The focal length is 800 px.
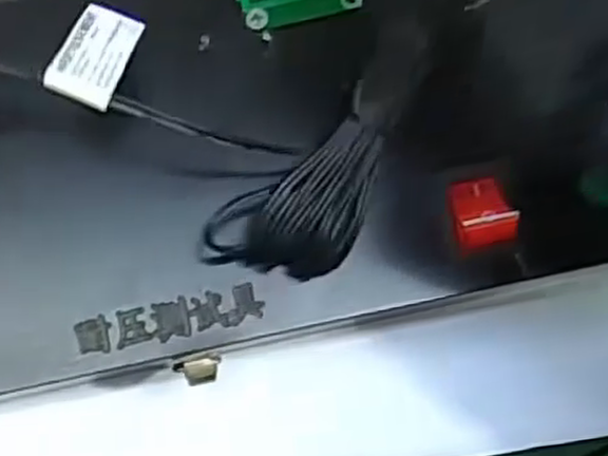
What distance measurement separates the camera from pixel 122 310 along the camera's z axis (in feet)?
0.820

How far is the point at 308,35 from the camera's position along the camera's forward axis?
11.02 inches

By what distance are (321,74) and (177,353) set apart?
10.4 cm

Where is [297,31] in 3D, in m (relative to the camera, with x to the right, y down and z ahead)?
(-0.004, -0.066, 0.280)

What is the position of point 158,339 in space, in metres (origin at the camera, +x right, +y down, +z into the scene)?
(-0.046, 0.036, 0.250)

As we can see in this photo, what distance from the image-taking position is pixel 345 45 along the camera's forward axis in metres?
0.278

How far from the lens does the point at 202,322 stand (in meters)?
0.254

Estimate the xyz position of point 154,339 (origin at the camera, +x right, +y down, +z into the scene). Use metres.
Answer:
(-0.048, 0.036, 0.249)

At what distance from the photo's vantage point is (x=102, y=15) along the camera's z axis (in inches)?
9.48

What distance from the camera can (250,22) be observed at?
27.4 cm

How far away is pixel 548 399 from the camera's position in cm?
30.5

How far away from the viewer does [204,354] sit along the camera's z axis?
255 millimetres

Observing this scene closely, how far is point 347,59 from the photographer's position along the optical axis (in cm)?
27.7

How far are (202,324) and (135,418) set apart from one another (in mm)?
72
